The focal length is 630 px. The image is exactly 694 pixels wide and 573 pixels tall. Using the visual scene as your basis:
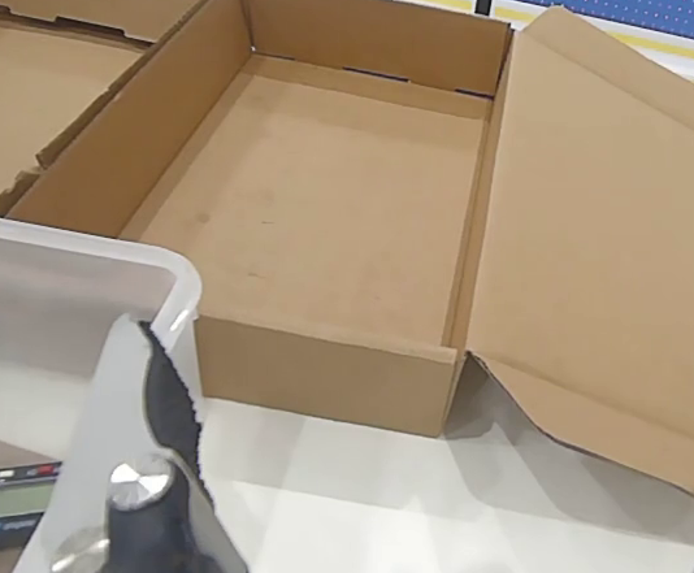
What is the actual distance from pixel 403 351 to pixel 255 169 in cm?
21.9

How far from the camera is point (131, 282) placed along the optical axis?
257 mm

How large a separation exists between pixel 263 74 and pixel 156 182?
145mm

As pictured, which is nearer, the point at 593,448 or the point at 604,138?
the point at 593,448

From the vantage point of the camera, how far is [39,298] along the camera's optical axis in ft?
0.92

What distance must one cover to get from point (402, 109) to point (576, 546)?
13.54 inches

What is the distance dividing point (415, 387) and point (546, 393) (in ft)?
0.19

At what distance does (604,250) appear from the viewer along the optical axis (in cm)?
32.3

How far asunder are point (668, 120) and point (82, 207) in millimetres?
408

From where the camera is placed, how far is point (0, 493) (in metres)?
0.27

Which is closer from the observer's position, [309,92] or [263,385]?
[263,385]

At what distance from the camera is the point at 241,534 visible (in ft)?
0.90

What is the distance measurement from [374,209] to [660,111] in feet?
0.81

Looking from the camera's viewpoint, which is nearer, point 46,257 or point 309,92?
point 46,257

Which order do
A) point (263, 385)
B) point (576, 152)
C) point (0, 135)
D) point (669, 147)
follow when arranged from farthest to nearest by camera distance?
point (0, 135) → point (669, 147) → point (576, 152) → point (263, 385)

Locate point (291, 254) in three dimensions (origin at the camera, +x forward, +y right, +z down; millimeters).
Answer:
(382, -31, -19)

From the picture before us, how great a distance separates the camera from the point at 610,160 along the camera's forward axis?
38.1 cm

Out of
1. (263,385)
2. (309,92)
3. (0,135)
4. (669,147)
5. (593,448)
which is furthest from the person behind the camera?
(309,92)

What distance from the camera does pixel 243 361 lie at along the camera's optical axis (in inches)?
11.46

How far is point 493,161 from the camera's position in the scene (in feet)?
1.16

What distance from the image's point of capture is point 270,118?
47.3 centimetres

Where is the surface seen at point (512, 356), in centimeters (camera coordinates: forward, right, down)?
(25.8, 7.0, 3.0)

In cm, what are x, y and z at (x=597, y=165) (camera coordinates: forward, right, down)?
(37.1, 15.6, -7.7)
